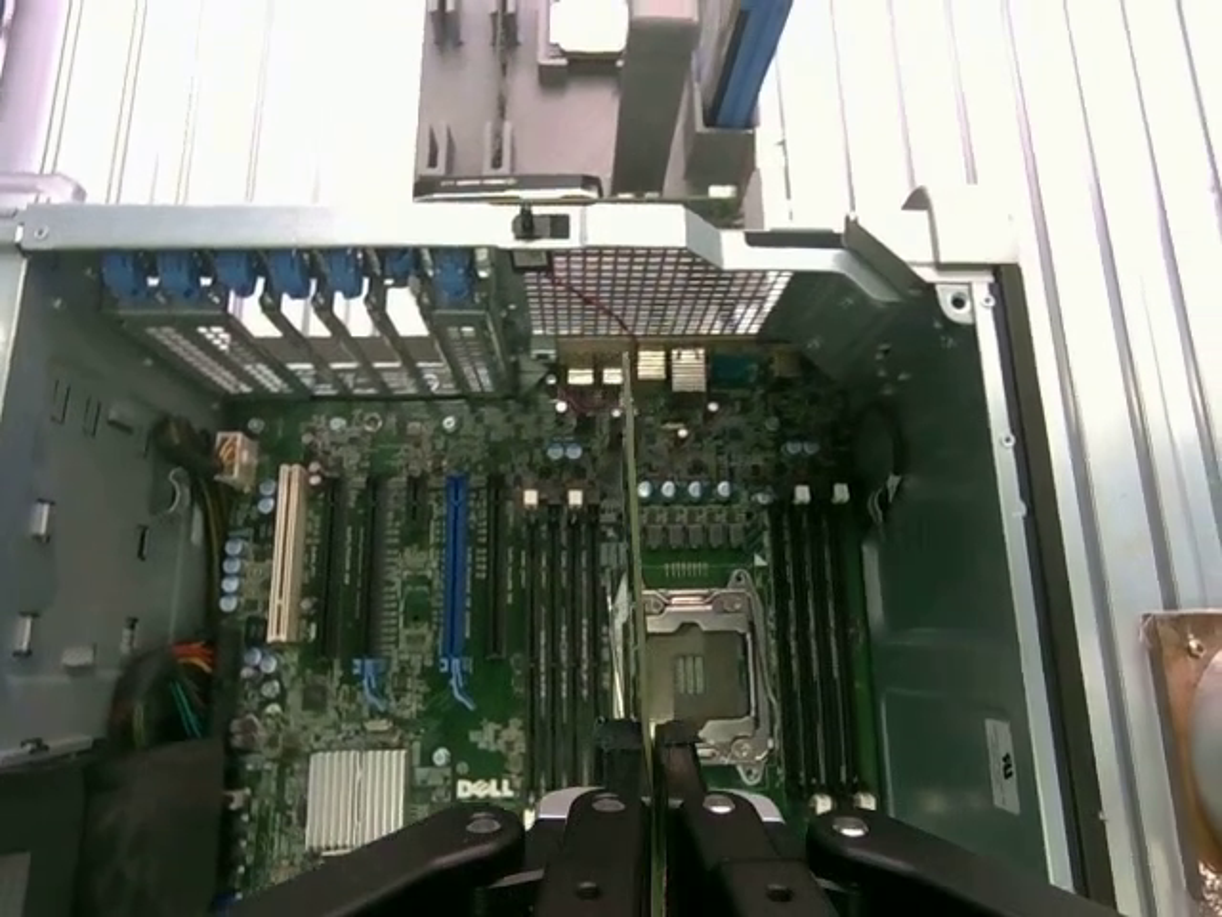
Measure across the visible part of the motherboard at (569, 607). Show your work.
Physical size ≈ 30.8 cm
Edge pixels: (237, 649), (857, 572)
Size in the image = √((857 − 237)² + (649 − 572)²) = 625 px
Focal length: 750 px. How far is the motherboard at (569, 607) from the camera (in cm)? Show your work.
Distance = focal length × physical size / size in the image = 750 × 30.8 / 625 = 37.0 cm
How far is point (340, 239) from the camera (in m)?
0.252
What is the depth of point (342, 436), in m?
0.389
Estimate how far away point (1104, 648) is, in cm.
40.3
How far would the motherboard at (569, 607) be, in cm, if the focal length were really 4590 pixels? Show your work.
Distance = focal length × physical size / size in the image = 4590 × 30.8 / 625 = 226.2 cm
